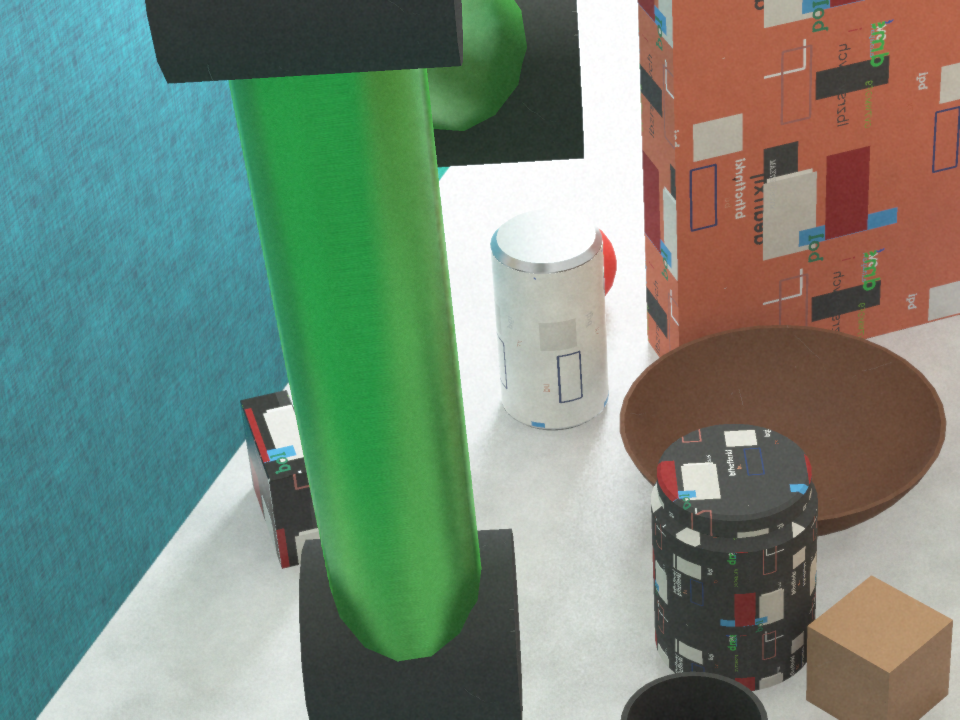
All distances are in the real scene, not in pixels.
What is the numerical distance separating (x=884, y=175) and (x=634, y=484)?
0.241m

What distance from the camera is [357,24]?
705 mm

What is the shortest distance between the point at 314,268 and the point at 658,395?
25.51 inches

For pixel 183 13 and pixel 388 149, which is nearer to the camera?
pixel 183 13

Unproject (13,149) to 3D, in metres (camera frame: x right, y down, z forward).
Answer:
(-0.299, -0.135, 1.555)

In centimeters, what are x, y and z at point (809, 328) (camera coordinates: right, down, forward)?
(19.8, -1.9, 145.4)

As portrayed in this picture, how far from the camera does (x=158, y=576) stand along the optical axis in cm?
138.2

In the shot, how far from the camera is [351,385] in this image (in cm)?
85.3

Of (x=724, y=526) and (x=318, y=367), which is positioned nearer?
(x=318, y=367)

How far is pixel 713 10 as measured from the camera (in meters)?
1.350

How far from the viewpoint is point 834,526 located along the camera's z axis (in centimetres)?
132.1

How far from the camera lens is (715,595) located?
1230 millimetres

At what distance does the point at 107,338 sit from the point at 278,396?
0.345m

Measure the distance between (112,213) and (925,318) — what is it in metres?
0.566

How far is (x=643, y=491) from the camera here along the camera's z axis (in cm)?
141.5

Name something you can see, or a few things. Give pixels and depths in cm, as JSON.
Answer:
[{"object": "block", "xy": [878, 656], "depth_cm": 121.5}, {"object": "bowl", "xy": [802, 397], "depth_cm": 145.3}]

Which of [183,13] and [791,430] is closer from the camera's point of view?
[183,13]

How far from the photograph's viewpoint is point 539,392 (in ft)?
4.749
